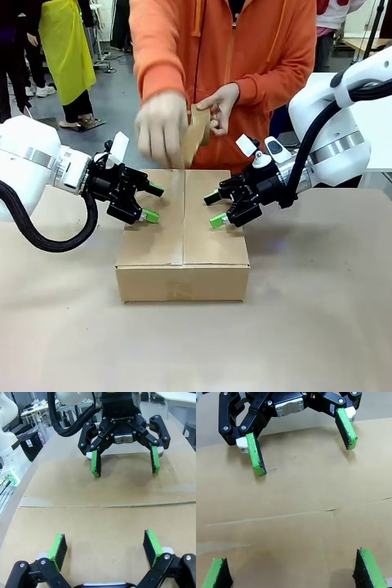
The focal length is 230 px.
is the surface at 382,494 more distant from the lens than the surface at 251,568
True or false? Answer: true
Depth to the cardboard at 286,525, please. Answer: 18.3 cm
Does the surface at 252,555 lie beyond 40 cm of the camera? True or false? Answer: false
Depth reading at the surface at 364,441? Answer: 24.6 cm
